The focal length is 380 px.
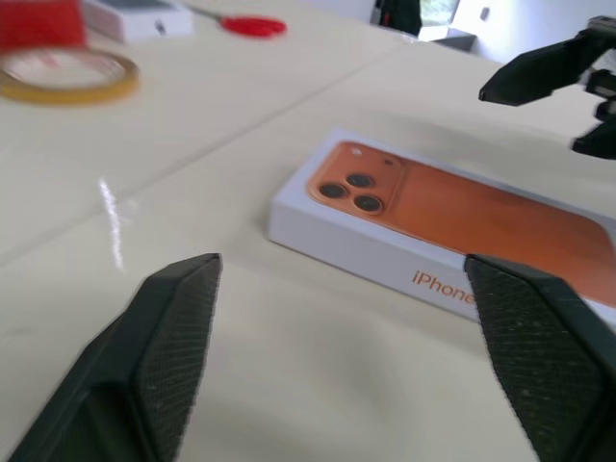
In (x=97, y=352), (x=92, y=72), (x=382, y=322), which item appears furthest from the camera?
(x=92, y=72)

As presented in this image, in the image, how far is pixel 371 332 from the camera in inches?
6.53

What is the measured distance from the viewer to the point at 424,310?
0.181 m

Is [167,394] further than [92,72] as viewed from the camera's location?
No

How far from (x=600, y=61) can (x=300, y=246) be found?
0.204 metres

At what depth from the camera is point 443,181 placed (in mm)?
222

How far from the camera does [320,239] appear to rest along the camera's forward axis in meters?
0.188

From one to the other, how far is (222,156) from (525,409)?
0.231m

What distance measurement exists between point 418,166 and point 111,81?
25.8 centimetres

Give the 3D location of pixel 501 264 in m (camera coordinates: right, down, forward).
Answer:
(0.045, 0.007, 0.087)

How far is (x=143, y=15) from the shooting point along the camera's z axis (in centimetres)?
41.2

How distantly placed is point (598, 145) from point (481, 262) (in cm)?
16.1

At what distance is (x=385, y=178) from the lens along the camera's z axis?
21.6cm

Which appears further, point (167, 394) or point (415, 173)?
point (415, 173)

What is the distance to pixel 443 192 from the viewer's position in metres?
0.213

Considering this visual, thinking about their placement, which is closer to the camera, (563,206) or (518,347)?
(518,347)

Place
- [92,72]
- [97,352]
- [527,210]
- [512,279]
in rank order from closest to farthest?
[97,352], [512,279], [527,210], [92,72]

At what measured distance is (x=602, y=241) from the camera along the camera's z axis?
0.199 metres

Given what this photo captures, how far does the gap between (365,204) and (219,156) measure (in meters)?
0.119

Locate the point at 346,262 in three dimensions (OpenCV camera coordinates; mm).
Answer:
(19, 15, 189)

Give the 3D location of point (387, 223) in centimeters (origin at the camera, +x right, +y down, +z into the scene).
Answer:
(3.8, -0.4, 18.2)

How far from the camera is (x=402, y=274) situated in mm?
179
